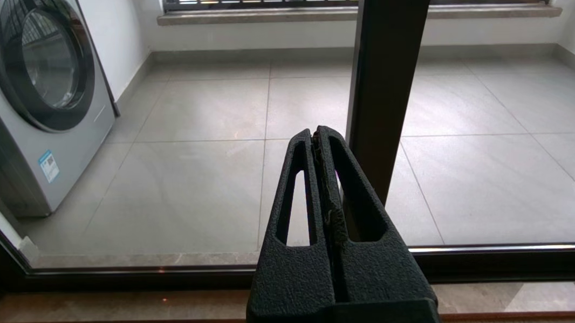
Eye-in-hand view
viewer distance to the point at (201, 33) = 7 ft
the point at (190, 41) z distance from camera = 7 ft
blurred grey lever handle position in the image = not in view
wooden sill (x, y) = (101, 305)
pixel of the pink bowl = not found
